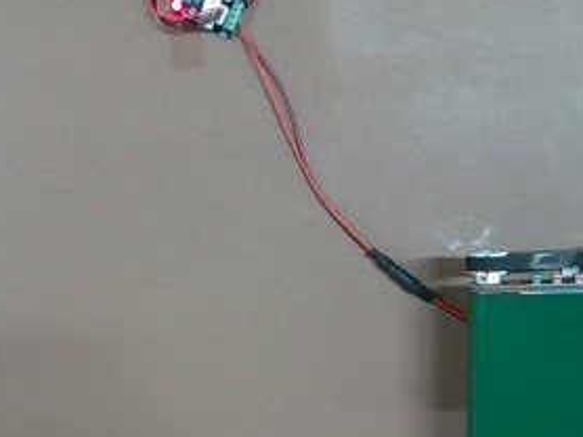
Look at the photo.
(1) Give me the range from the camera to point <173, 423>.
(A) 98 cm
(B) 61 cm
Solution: (B)
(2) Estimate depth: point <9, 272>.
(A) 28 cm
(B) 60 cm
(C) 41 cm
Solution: (B)
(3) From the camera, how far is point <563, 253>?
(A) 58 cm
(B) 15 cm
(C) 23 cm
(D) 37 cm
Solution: (A)
